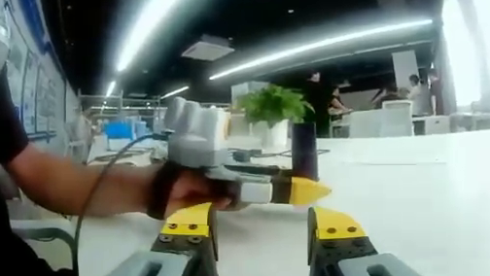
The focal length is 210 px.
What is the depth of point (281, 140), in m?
1.06
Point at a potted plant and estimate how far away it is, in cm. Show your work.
Location: (274, 105)
Edge pixels: (255, 126), (302, 96)
Apparent size = sqrt((302 - 255)**2 + (126 - 96)**2) = 56 px
Actual size ~ 28.7 cm
Distance = focal length * actual size / apparent size = 210 * 28.7 / 56 = 107.6 cm
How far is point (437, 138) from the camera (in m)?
0.71
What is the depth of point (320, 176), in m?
0.43
